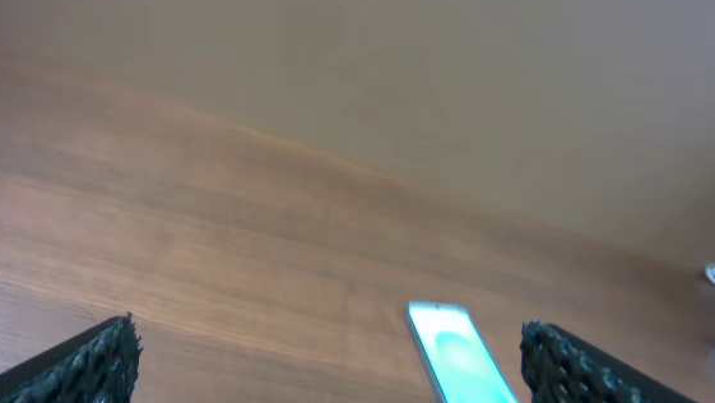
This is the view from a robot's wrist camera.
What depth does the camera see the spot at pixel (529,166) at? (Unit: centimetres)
66.0 cm
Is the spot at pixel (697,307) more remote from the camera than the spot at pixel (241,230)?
yes
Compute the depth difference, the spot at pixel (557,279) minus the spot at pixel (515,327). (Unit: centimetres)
12.6 cm
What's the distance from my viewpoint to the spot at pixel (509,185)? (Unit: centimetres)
67.7 cm
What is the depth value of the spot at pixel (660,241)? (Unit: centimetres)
75.5 cm
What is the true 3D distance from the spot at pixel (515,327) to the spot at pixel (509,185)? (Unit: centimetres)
29.7 cm
